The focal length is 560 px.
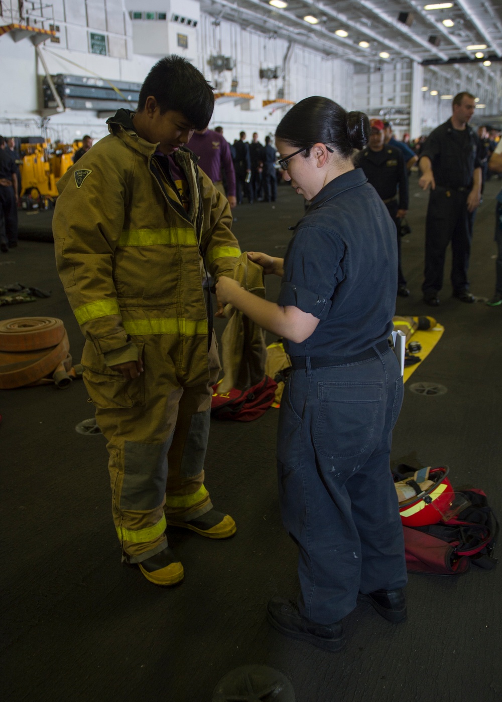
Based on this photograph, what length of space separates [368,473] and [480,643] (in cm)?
66

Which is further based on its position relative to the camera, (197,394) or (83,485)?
(83,485)

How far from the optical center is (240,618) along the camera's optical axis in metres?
1.91

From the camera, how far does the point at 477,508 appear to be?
2.28m

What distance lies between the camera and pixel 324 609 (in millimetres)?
1709

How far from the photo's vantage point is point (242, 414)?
133 inches

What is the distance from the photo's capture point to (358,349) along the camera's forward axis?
1.53m

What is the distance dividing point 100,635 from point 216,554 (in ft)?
1.76

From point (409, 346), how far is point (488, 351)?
2.09 feet

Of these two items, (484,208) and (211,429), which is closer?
(211,429)

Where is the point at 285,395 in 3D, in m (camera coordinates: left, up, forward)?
(-0.10, -0.13, 1.62)

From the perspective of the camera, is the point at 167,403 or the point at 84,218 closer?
the point at 84,218

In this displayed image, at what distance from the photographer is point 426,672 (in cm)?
167

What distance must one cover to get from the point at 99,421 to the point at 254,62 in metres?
27.7

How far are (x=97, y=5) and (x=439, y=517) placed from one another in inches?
782

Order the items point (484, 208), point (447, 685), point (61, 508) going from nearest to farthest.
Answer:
1. point (447, 685)
2. point (61, 508)
3. point (484, 208)

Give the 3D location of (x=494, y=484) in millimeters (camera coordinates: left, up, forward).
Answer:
(-1138, -626, 2623)

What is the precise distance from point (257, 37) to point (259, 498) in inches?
1099

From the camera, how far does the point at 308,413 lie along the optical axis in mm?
1540

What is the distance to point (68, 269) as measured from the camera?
5.54 feet

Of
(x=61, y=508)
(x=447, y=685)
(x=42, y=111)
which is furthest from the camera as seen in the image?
(x=42, y=111)

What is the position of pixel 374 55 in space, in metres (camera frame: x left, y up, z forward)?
(-7.31, 17.54, 33.25)

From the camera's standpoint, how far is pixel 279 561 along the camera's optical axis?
2.18m
